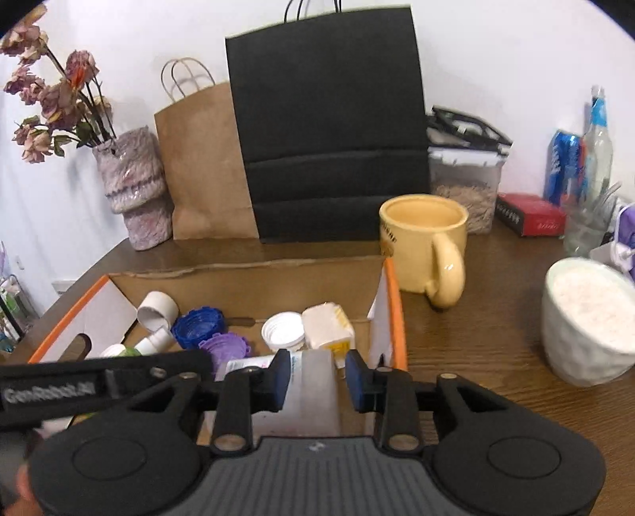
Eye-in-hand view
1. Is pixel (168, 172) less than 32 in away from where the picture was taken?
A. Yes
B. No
A
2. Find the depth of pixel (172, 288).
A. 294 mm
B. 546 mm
A
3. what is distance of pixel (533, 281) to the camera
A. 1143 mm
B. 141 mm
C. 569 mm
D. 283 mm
D
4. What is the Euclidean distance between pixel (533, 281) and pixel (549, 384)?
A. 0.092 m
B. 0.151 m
B
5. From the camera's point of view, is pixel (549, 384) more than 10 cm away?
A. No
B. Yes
B
